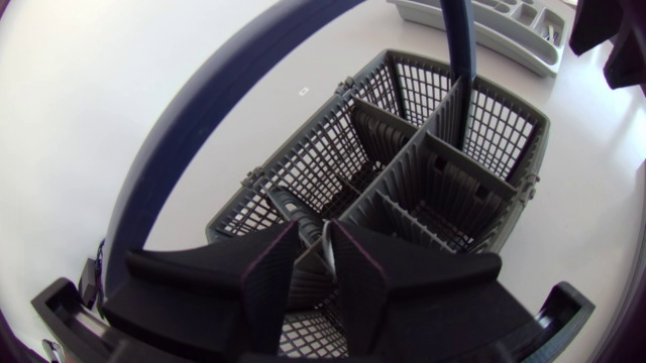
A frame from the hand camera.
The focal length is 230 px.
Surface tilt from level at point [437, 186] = 87 degrees
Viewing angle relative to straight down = 35 degrees
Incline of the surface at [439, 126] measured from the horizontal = 84 degrees
